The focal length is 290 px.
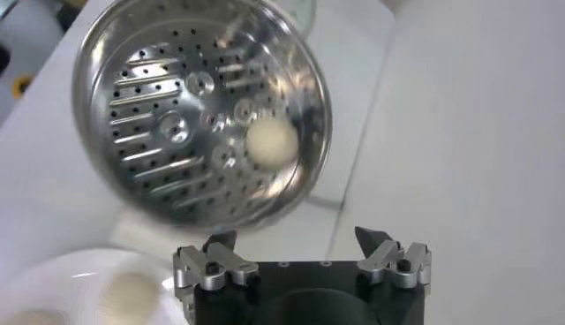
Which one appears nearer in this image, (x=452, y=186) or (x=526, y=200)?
(x=526, y=200)

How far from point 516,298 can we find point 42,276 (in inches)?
23.69

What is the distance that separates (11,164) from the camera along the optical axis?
1.370 ft

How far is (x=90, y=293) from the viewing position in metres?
0.43

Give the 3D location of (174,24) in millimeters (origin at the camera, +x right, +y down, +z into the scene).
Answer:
(-149, -193, 388)

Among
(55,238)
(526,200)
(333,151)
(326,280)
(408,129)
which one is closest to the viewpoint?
(326,280)

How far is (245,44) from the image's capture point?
0.43 m

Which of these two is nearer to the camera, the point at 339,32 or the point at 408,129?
the point at 408,129

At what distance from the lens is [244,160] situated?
419mm

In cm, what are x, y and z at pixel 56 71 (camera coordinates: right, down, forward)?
(-36.2, -15.3, 45.5)

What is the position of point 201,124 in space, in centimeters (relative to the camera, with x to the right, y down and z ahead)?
(-11.3, -5.8, 39.7)

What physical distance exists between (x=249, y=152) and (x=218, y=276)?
0.28m

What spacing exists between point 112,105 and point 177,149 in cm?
9.0

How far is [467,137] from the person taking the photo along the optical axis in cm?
45.6

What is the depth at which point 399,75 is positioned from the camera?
2.248 ft

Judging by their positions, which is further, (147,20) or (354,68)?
(354,68)

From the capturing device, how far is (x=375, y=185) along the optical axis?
1.936 feet

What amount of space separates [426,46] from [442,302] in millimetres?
534

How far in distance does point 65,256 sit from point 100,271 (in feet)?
0.17

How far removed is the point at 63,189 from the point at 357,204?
525mm

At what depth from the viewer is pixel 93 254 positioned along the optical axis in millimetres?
432

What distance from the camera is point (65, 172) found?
443 mm

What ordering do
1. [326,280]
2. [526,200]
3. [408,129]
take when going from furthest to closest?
[408,129]
[526,200]
[326,280]
